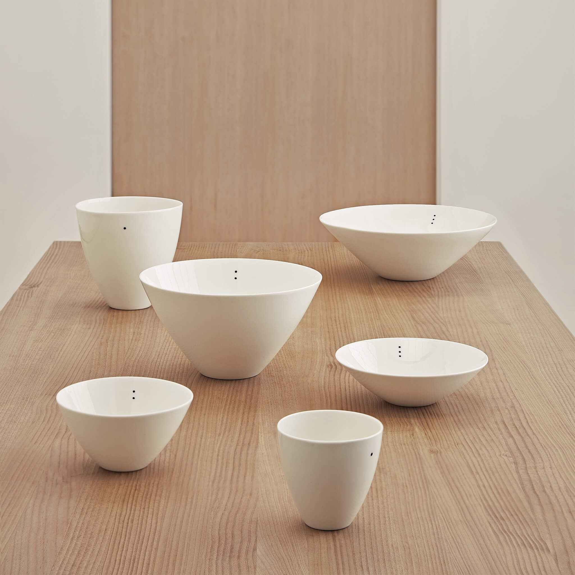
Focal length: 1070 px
I want to know how far point (267, 413) is from the camera. Report lengths in centimeters. Return JSON. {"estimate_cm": 110.9}
Distance from the small white porcelain cup seen at (329, 463) to point (267, 413)? Report lengths in centimeters. Return JSON. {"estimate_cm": 22.7}
So how far away from us is the small white porcelain cup seen at (329, 463) in this picture? Report lengths in centimeters. Return JSON. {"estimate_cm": 89.0}
which is nearer, point (207, 337) or point (196, 476)
Return JSON. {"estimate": "point (196, 476)"}
What's the depth of point (387, 467) in this frame? Report lengths in centimeters. Return JSON. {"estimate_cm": 100.5}
how far apart point (196, 476) and point (387, 467)
Report lengths in centimeters. Return JSON. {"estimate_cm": 17.9}
